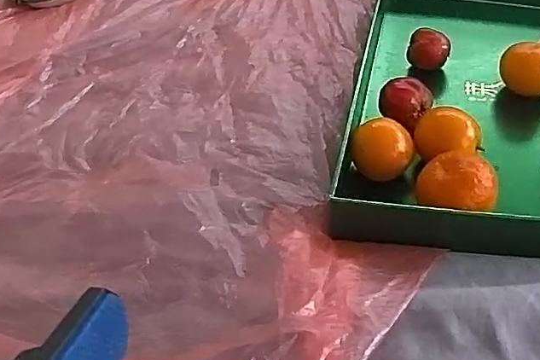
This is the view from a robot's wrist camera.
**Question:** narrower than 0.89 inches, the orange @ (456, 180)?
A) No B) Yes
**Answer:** A)

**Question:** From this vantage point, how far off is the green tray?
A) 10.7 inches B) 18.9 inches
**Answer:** B)

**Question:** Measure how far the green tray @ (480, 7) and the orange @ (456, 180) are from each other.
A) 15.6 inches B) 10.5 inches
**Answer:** B)

